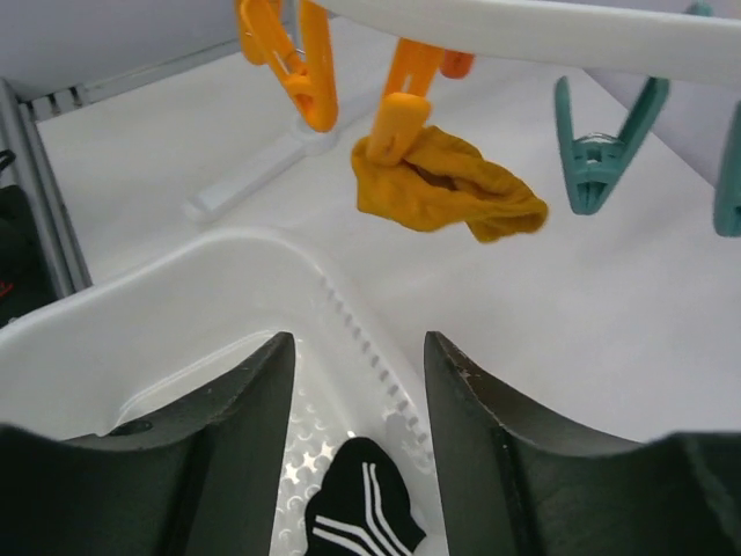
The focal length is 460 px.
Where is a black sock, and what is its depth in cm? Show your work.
Pixel: (359, 514)
Opposite edges: (314, 496), (408, 496)
Size in the image = 408 - 314 = 94 px
Actual size ≈ 8.0 cm
Distance = focal length × actual size / size in the image = 460 × 8.0 / 94 = 39.1 cm
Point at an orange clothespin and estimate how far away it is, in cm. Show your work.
Pixel: (405, 109)
Opposite edges: (382, 98), (430, 112)
Size in the image = √((430 - 382)² + (112 - 98)²) = 50 px
Actual size ≈ 1.9 cm
Distance = focal length × actual size / size in the image = 460 × 1.9 / 50 = 17.5 cm
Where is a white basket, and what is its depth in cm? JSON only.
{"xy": [114, 352], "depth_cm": 38.3}
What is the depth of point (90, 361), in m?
0.374
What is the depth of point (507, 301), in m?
0.482
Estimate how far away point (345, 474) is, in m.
0.390
